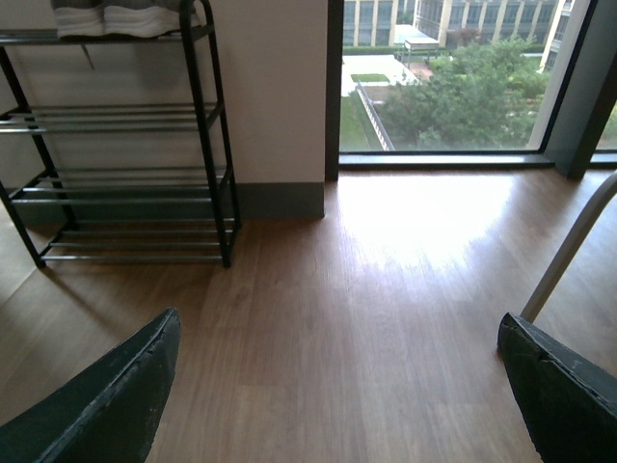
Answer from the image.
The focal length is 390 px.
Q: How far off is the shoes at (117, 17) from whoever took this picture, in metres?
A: ~0.613 metres
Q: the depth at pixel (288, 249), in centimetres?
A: ~99.6 centimetres
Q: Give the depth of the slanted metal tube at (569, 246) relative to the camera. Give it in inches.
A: ~22.1 inches
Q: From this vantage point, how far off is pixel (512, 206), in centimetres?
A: ~116.5 centimetres
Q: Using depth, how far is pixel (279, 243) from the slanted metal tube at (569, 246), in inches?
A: ~25.6 inches
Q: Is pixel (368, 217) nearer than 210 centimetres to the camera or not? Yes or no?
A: yes
